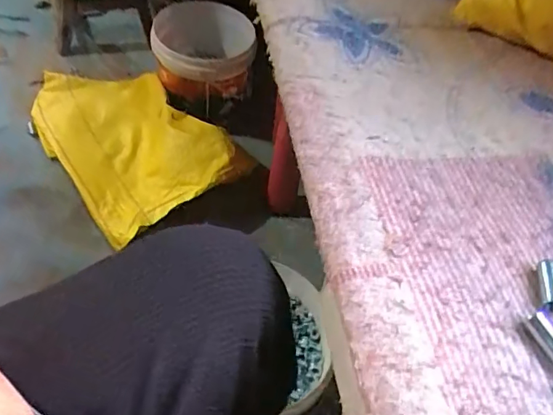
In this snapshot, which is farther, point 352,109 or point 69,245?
point 69,245

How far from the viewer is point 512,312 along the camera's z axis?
0.303 metres

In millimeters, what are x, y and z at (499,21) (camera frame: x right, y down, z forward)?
(218, -182, 480)

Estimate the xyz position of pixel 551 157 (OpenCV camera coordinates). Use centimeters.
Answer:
(22.3, -4.1, 39.7)

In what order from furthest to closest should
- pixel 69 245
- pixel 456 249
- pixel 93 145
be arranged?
pixel 93 145 > pixel 69 245 > pixel 456 249

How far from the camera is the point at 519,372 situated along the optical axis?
0.280m

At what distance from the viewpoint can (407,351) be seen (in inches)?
10.71

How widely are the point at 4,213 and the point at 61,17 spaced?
554 millimetres

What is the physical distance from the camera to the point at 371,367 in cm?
27.1

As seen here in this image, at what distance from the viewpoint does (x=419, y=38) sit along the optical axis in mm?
463

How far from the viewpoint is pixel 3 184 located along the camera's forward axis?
2.963 feet

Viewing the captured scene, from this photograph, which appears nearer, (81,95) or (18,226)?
(18,226)

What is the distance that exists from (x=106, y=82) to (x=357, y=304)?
943 millimetres

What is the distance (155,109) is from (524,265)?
2.551 ft

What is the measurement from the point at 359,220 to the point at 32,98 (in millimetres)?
920

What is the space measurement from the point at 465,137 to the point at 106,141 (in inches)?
29.19

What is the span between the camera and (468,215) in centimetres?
35.2

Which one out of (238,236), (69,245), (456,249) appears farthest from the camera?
(69,245)

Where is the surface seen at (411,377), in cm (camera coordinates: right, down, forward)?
(7.2, 9.1, 26.3)

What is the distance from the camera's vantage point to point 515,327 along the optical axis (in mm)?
296

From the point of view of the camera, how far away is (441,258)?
1.051 feet

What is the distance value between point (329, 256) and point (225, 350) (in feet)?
0.508

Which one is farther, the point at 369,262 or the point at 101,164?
the point at 101,164
